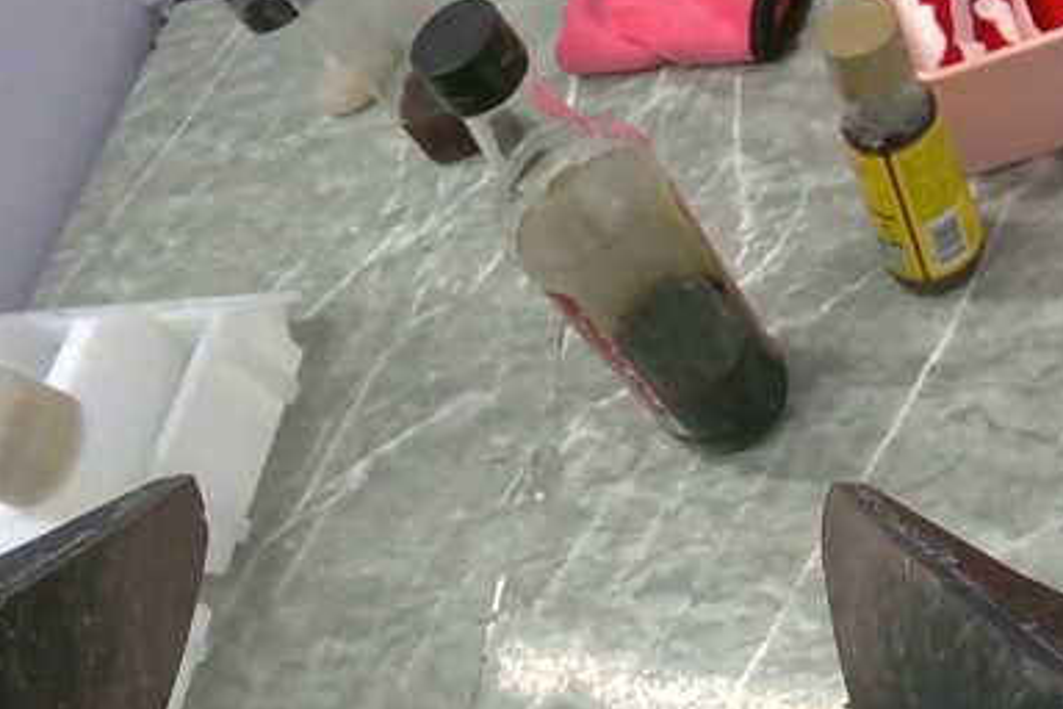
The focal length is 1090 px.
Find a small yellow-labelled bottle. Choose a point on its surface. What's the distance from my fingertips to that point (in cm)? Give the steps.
Where the fingertips would meet: pixel (505, 513), depth ≈ 14.9 cm
Small yellow-labelled bottle: pixel (901, 148), depth ≈ 41.4 cm
Ahead = object depth − fingertip depth = 41.4 − 14.9 = 26.5 cm
Right of the fingertips ≈ 14.1 cm
Down from the fingertips ≈ -10.6 cm
Distance = √(ahead² + right² + down²) = √(26.5² + 14.1² + (-10.6)²) = 31.8 cm
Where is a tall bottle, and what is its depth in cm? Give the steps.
Location: (599, 228)
Edge pixels: (526, 271), (672, 180)
Size in the image = √((672 − 526)² + (271 − 180)²) = 172 px
Physical size ≈ 6.0 cm
Depth = focal length × physical size / size in the image = 1090 × 6.0 / 172 = 38.0 cm
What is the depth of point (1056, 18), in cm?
46.4
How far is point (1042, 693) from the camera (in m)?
0.083
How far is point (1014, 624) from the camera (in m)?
0.092
